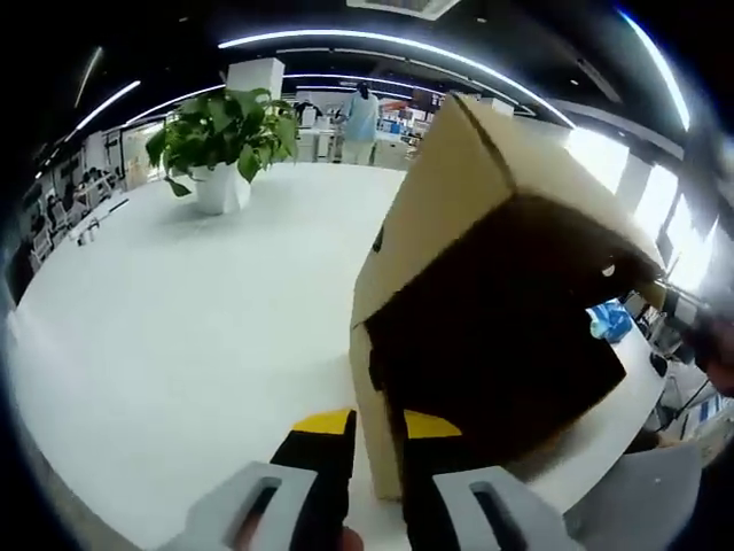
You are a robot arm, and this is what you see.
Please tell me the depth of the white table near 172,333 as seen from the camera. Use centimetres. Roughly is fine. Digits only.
21
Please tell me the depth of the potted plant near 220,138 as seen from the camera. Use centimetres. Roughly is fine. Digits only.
30
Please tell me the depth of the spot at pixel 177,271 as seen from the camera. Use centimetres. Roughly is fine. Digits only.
29
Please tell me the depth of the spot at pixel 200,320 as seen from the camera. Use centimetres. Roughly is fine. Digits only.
24
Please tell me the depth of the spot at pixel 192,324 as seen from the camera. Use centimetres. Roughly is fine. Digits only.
23
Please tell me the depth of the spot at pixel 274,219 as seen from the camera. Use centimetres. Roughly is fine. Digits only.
45
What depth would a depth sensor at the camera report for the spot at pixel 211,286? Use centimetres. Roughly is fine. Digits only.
28
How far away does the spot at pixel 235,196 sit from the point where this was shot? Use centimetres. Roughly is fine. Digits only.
44
